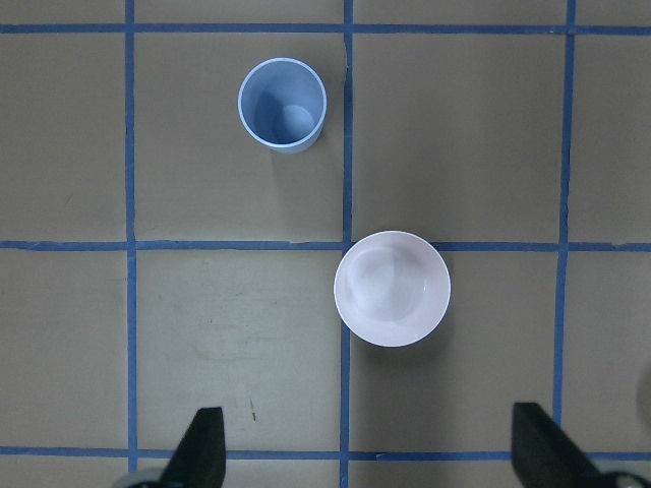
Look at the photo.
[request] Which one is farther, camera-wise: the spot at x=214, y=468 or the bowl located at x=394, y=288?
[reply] bowl located at x=394, y=288
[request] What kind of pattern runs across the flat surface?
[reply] Blue lines cross it to form a grid of large rectangles.
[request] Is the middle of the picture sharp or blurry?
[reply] Fairly sharp
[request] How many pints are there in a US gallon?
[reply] There are eight pints in a US gallon.
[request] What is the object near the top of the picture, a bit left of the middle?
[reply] A blue cup
